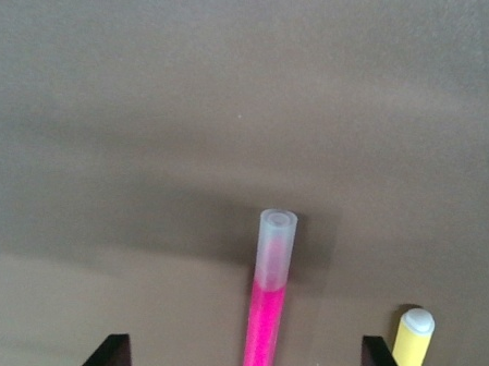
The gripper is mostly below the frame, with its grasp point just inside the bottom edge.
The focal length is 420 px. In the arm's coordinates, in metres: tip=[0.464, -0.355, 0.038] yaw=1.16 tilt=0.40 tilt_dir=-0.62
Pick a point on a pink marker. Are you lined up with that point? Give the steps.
Pink marker: pixel (266, 314)
Where the gripper would land: (256, 300)
Offset right in the picture ≈ 0.005 m
Offset up in the picture ≈ -0.009 m
Picture right, in the arm's axes = (cos(yaw), sin(yaw)) = (cos(1.16), sin(1.16)) = (0.399, 0.917)
Picture up, in the arm's axes = (-sin(yaw), cos(yaw)) = (-0.917, 0.399)
Move = offset right × picture right + offset up × picture up = 0.005 × (0.399, 0.917) + (-0.009) × (-0.917, 0.399) = (0.010, 0.001) m
Target = tip + move = (0.464, -0.355) + (0.010, 0.001) = (0.474, -0.354) m
Distance to move = √(0.010² + 0.001²) = 0.010 m
Lined up (within 0.02 m)? 0.010 < 0.02, so yes
